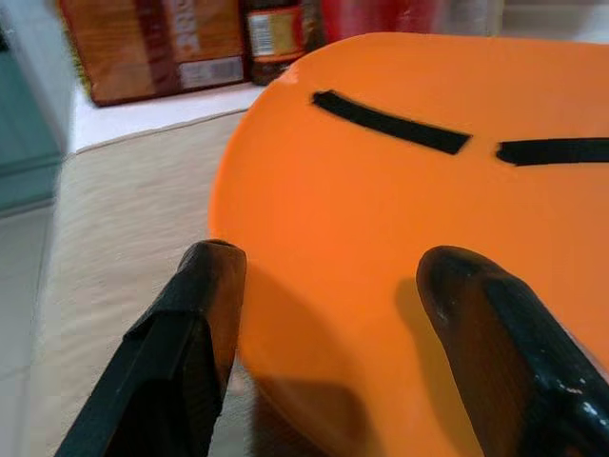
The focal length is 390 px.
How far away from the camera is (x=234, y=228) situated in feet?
0.45

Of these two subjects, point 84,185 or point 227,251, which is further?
point 84,185

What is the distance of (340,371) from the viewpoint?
3.68 inches

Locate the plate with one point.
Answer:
(380, 208)

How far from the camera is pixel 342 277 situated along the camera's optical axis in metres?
0.12

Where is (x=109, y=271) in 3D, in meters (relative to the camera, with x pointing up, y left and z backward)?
(-0.017, 0.078, -0.152)

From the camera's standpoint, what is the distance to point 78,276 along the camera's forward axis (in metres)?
0.15

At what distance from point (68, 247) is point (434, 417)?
16.5 centimetres

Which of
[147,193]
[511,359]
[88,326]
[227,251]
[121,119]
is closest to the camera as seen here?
[511,359]

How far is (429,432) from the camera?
81 mm

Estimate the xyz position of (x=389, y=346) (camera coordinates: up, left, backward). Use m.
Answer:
(-0.030, -0.021, -0.098)

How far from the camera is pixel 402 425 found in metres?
0.08

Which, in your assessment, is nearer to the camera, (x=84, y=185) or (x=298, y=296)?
(x=298, y=296)

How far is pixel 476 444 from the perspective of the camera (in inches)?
3.01

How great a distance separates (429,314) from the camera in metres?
0.10

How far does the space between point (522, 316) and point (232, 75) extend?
1.372ft

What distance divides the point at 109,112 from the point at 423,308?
0.37 meters

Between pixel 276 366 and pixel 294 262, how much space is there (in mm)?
36
